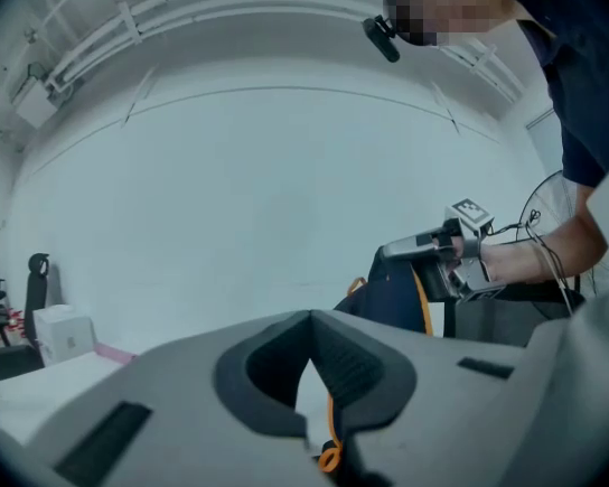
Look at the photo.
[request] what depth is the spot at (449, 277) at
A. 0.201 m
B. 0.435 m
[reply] A
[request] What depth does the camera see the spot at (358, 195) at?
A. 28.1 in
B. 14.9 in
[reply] A
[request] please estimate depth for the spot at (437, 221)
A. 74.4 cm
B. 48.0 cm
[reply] A
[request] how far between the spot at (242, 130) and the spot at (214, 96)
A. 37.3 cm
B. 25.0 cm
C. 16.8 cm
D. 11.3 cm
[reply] A
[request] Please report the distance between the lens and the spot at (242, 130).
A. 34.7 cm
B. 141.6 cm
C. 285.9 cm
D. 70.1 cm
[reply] D
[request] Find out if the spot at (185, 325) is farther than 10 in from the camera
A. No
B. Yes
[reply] B
